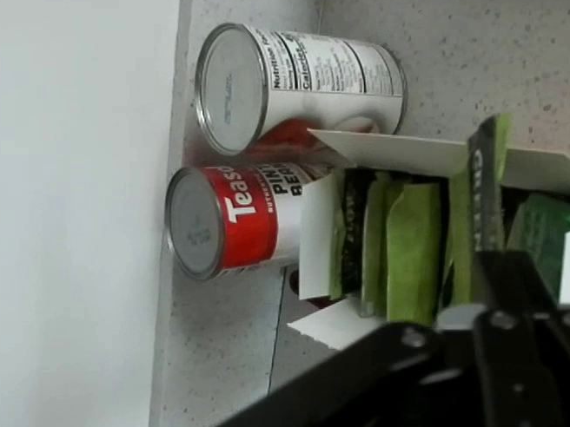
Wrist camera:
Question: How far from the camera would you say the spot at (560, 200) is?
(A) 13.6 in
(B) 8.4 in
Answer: (B) 8.4 in

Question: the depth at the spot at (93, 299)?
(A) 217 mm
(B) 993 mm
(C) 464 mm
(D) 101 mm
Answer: (C) 464 mm

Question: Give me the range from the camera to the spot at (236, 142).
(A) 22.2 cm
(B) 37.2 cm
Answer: (B) 37.2 cm

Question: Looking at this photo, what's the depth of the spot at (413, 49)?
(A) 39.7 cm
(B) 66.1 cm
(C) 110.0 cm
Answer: (A) 39.7 cm

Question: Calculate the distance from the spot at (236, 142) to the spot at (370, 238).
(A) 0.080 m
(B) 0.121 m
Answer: (B) 0.121 m

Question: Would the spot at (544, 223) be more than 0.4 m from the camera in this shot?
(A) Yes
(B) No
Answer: (B) No

